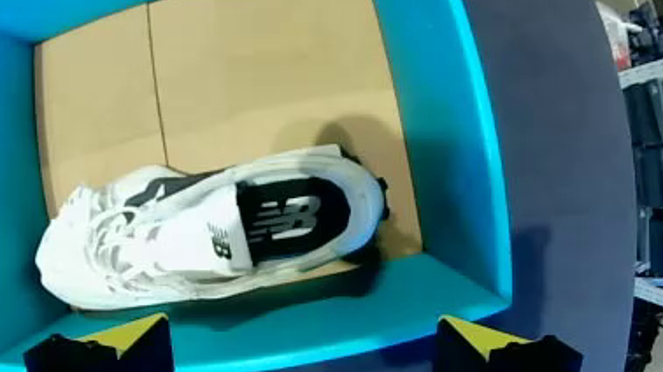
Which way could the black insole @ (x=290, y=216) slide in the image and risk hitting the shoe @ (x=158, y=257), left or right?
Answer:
left
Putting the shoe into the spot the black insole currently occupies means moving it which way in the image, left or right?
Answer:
right
